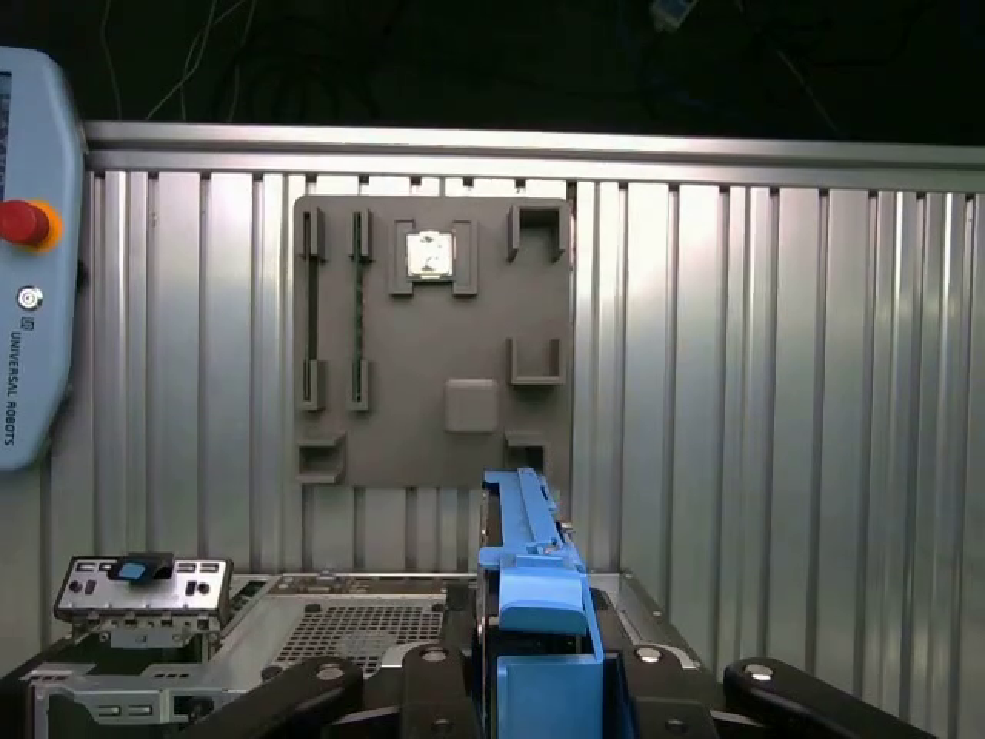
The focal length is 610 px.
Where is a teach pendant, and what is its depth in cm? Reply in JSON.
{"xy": [31, 262], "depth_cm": 41.9}
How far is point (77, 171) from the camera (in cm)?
42.5
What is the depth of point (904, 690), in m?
0.49
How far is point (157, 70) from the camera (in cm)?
126.5
